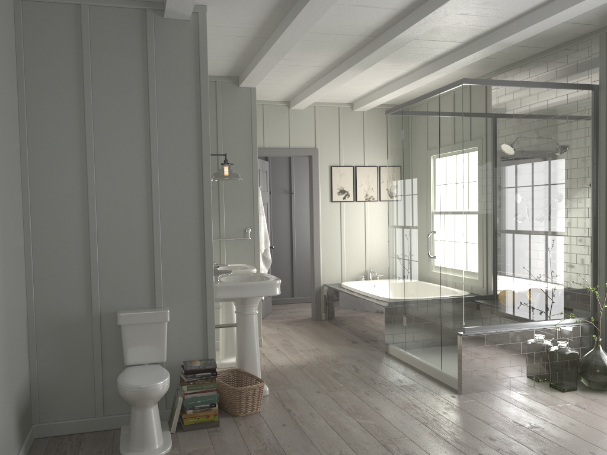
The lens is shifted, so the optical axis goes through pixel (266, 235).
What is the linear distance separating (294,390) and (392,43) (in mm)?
2807

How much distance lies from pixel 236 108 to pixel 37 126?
2448 mm

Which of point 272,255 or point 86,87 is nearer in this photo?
point 86,87

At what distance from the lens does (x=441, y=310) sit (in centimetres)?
424

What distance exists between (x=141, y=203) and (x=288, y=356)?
7.83 ft

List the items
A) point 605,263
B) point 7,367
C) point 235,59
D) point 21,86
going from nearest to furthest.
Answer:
point 7,367 → point 21,86 → point 605,263 → point 235,59

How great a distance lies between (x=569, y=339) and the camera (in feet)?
13.6

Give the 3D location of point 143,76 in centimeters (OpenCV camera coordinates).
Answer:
(-80, -103, 341)

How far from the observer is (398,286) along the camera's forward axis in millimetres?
4933

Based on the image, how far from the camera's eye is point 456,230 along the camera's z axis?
401 cm

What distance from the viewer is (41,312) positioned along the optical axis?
10.9 feet

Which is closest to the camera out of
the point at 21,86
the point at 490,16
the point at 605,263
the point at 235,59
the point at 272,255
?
the point at 21,86

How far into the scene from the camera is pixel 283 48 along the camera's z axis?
13.5 ft

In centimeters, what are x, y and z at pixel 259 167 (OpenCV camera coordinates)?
(-10, -89, 682)

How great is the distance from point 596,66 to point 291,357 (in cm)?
358

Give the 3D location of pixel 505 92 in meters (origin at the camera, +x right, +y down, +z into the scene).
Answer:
(1.82, -1.09, 3.98)

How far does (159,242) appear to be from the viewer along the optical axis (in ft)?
11.4

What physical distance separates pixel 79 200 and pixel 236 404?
1.80 metres

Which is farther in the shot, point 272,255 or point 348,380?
point 272,255

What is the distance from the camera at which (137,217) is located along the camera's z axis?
3.43 metres

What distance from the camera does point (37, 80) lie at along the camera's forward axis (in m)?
3.25

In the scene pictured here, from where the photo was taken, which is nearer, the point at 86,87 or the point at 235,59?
the point at 86,87

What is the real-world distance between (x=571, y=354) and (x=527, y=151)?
1.56 meters
